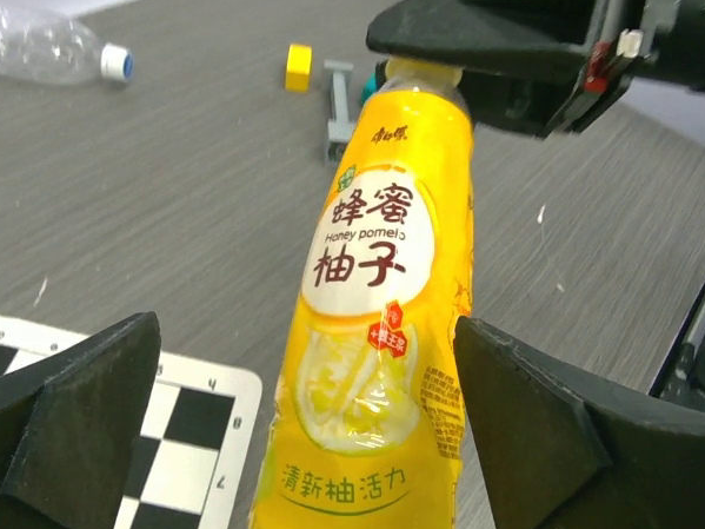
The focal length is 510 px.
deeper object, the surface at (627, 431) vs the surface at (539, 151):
The surface at (539, 151)
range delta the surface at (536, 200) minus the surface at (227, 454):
21.2 centimetres
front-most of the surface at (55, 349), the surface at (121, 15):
The surface at (55, 349)
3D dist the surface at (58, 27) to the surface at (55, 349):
33.5 centimetres
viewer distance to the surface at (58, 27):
47.3 centimetres
